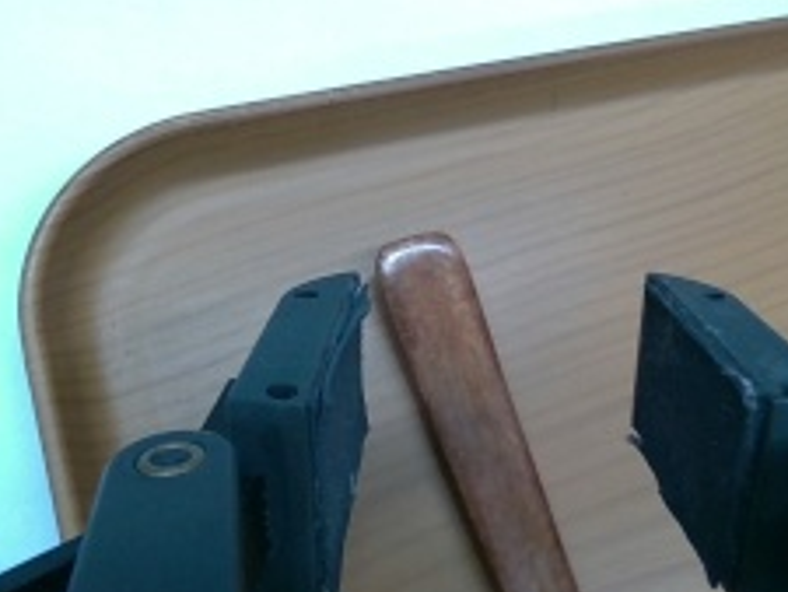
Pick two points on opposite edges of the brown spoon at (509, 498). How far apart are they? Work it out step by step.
True size ~ 1.3 cm
Opposite edges: (467, 513), (539, 488)
Size in the image = sqrt((539 - 467)**2 + (513 - 488)**2) = 76 px
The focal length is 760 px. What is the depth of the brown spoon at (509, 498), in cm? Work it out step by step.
Depth = focal length * true size / size in the image = 760 * 1.3 / 76 = 13.0 cm
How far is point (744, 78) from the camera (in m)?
0.18
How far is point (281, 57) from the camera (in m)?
0.15
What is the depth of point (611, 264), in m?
0.15
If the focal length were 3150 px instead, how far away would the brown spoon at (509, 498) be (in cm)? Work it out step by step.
Depth = focal length * true size / size in the image = 3150 * 1.3 / 76 = 53.9 cm
